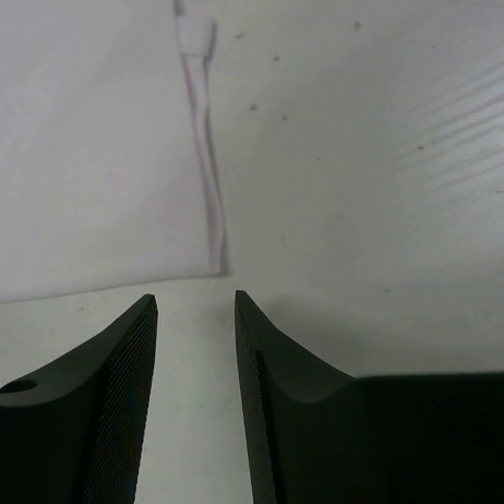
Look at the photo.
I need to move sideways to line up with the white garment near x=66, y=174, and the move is 8 cm to the left.
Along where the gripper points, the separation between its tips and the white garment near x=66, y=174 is 11 cm.
